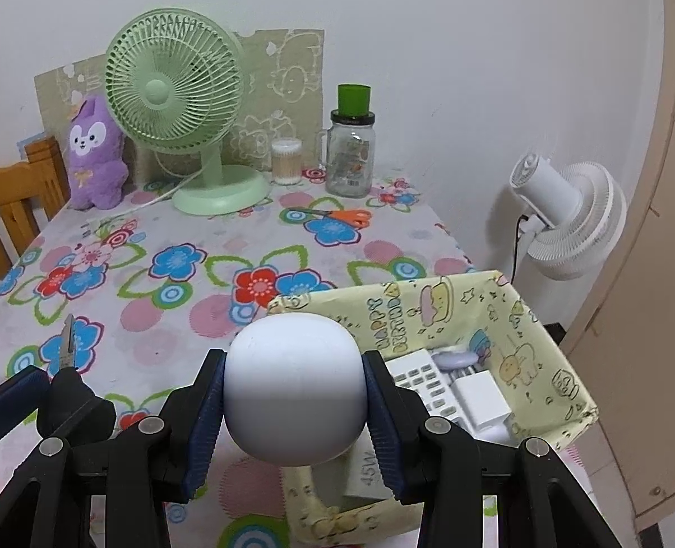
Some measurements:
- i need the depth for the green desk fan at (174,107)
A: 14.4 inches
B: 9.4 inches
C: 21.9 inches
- A
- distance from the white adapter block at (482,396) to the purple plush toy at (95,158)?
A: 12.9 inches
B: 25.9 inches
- B
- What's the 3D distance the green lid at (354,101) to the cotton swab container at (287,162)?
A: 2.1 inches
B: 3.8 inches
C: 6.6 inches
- C
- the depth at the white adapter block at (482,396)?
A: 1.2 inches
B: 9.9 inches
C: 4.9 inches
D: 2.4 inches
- B
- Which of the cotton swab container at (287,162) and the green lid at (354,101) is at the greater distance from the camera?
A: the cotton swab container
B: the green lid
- A
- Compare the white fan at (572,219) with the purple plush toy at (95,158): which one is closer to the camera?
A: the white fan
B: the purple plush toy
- B
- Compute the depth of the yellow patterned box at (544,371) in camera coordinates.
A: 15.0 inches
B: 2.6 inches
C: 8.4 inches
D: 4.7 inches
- C
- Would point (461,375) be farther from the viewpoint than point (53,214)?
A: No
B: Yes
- A
